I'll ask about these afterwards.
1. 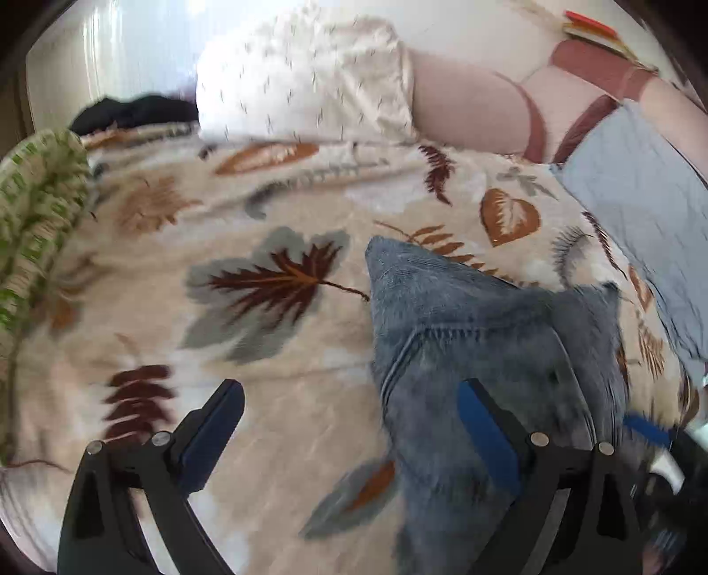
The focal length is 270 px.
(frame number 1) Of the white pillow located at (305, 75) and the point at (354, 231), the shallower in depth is the point at (354, 231).
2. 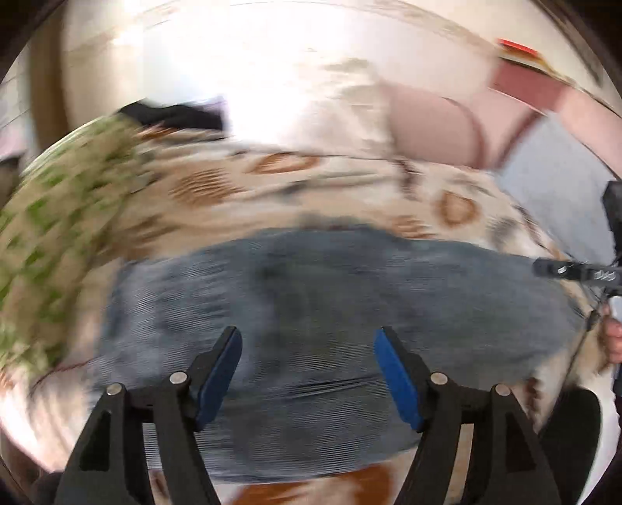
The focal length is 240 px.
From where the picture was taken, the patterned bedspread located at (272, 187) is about 37.3 cm away.
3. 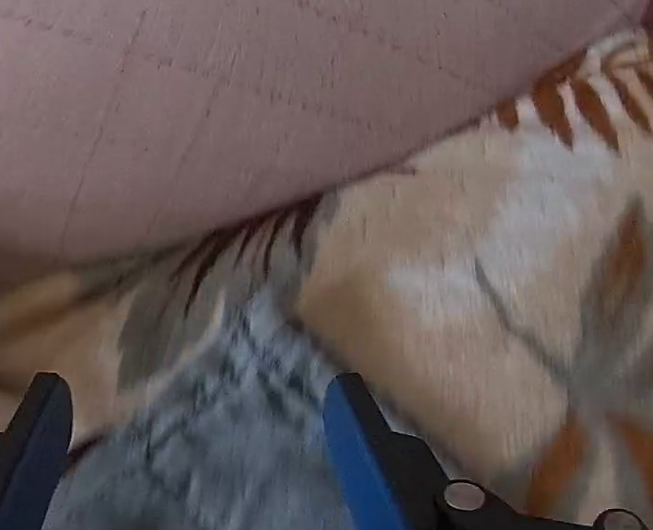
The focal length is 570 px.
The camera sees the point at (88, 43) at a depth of 14.6 cm.
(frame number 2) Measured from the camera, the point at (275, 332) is 17.0 cm away.
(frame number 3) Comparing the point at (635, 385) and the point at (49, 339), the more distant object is the point at (49, 339).
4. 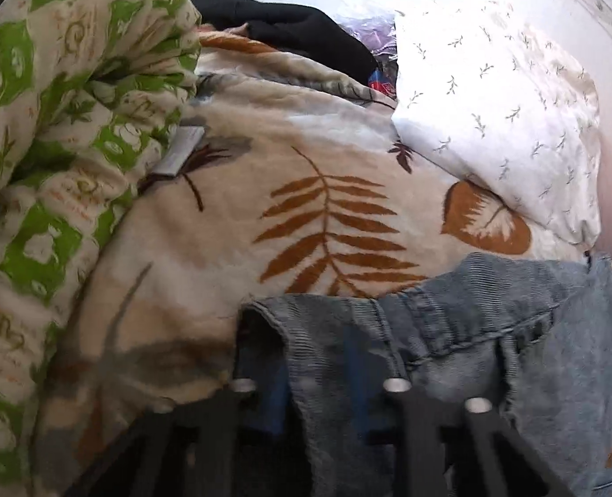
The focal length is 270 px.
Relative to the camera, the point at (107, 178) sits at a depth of 12.1 cm.
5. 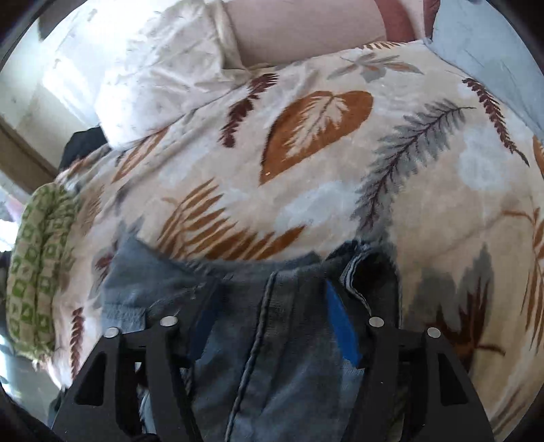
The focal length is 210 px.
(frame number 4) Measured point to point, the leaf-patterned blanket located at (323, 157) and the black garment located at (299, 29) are 19.3 cm apart.
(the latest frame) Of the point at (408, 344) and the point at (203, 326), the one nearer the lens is the point at (408, 344).
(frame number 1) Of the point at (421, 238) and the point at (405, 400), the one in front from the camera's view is the point at (405, 400).
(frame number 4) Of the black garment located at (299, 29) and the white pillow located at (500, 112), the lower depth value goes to the white pillow.
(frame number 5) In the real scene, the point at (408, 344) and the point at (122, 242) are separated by 32.1 cm, point to point.
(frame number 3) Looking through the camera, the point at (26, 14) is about 13.6 cm away.
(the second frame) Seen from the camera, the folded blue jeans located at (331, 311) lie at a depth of 19.6 cm.
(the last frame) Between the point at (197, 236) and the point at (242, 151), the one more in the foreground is the point at (197, 236).
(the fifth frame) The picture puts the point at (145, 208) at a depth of 25.2 cm.
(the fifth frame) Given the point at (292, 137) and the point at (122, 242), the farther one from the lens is the point at (122, 242).
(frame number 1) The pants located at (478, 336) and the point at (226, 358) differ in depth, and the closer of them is the pants located at (478, 336).
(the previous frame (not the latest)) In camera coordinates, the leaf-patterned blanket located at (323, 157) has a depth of 22.1 cm.
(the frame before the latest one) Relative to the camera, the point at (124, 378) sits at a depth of 9.4 cm.
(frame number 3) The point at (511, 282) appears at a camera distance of 19.0 cm.
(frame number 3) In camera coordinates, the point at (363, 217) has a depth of 21.4 cm.
